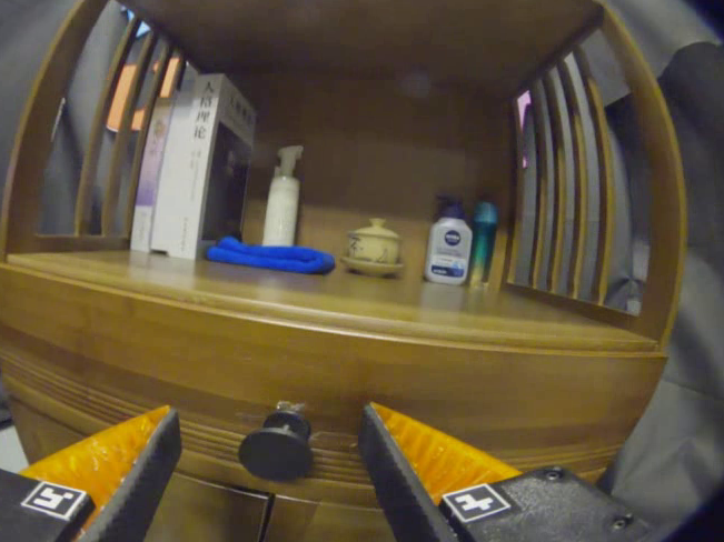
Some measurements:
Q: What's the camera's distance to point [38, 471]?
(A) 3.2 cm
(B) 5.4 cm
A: (B) 5.4 cm
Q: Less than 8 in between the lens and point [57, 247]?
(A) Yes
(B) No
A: (B) No
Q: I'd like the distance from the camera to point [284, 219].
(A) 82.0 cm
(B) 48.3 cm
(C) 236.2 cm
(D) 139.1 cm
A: (B) 48.3 cm
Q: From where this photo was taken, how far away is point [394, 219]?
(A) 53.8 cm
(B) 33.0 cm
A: (A) 53.8 cm
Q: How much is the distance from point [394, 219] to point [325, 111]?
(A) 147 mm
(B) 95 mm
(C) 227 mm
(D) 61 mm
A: (C) 227 mm
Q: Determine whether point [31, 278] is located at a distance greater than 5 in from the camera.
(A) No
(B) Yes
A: (B) Yes
